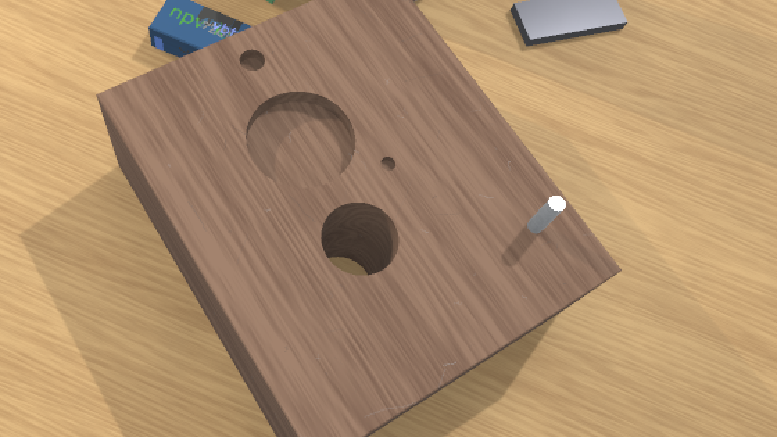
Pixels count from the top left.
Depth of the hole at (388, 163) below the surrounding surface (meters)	0.003 meters
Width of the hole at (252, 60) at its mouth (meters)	0.011 meters
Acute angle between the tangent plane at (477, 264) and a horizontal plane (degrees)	0 deg
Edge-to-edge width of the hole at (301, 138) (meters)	0.047 meters
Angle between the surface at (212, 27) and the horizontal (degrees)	0 deg
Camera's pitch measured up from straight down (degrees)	26 deg
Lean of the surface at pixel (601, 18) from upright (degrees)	88 deg
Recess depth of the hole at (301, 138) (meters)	0.008 meters
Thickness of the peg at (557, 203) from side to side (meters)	0.007 meters
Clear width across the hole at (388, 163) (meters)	0.007 meters
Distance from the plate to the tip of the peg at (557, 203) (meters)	0.023 meters
